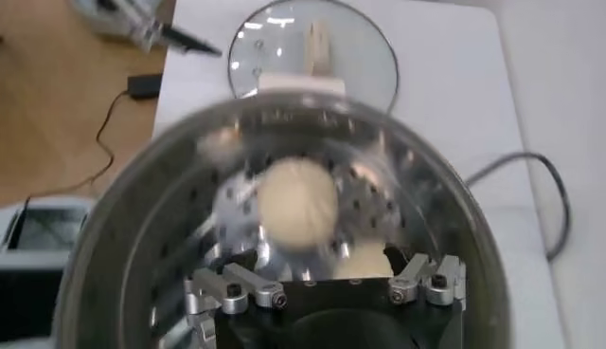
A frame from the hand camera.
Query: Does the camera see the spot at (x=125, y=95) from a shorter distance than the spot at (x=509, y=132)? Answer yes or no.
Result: no
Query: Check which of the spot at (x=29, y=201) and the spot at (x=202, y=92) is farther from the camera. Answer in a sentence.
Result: Checking the spot at (x=29, y=201) against the spot at (x=202, y=92), the farther from the camera turns out to be the spot at (x=29, y=201).
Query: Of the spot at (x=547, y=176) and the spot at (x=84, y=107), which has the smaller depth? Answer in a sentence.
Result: In this photo, of the spot at (x=547, y=176) and the spot at (x=84, y=107), the one closer to the camera is the spot at (x=547, y=176).
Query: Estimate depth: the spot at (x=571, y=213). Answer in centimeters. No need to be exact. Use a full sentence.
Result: The distance from the camera to the spot at (x=571, y=213) comes out to 42cm.
